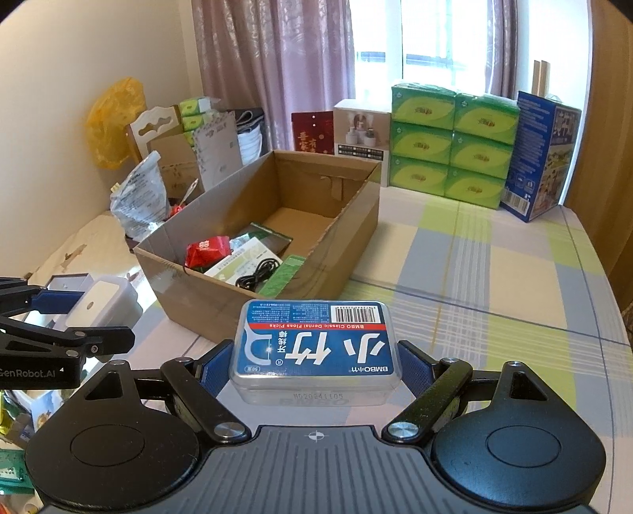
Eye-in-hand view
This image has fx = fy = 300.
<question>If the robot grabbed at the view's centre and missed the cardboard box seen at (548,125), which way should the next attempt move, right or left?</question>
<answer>Right</answer>
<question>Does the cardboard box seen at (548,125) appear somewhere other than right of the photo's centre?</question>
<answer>No</answer>
